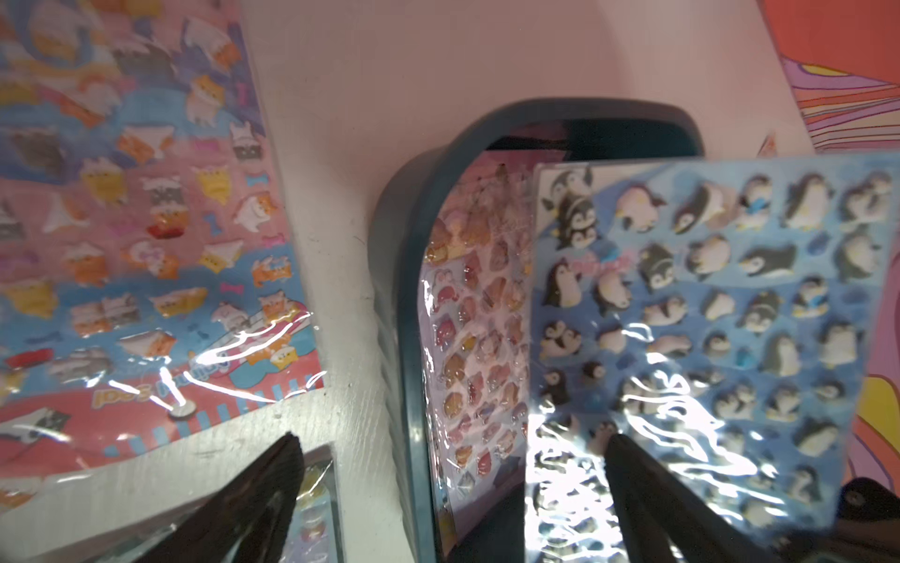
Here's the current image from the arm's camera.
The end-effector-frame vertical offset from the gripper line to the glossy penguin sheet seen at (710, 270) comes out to 5cm up.
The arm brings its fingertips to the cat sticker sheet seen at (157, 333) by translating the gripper 10cm to the left, 2cm up and 2cm forward.
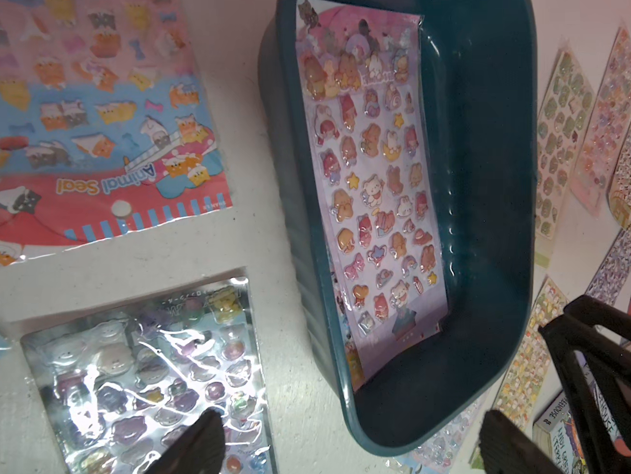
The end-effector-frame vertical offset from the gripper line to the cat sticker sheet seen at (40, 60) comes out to 9cm up.
